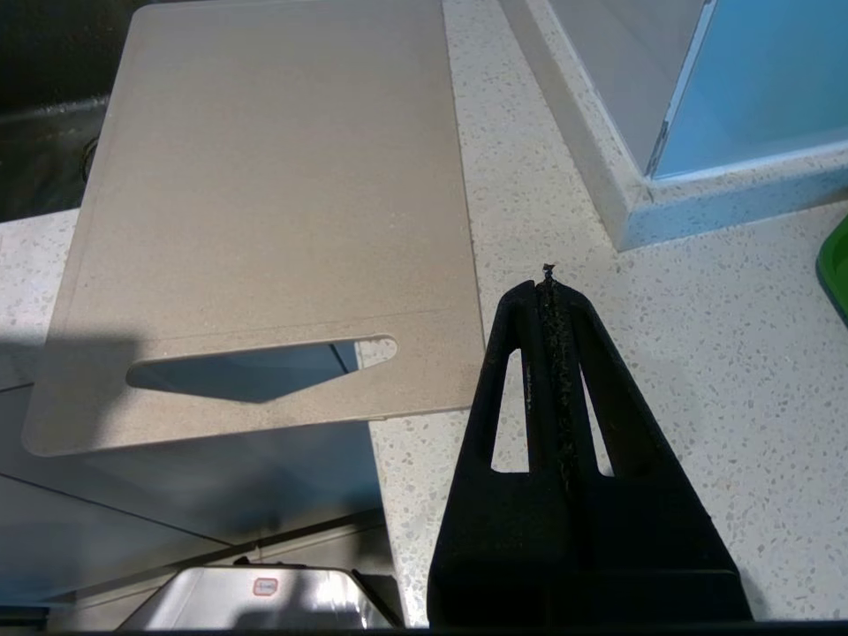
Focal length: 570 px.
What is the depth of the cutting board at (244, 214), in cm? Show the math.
True size ≈ 25.0 cm
Edges: (74, 234), (465, 190)
Apparent size = √((465 - 74)² + (234 - 190)²) = 393 px
Depth = focal length × true size / apparent size = 570 × 25.0 / 393 = 36.3 cm
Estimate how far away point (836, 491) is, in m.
0.281
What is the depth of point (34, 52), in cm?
63.9
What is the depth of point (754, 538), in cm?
27.2
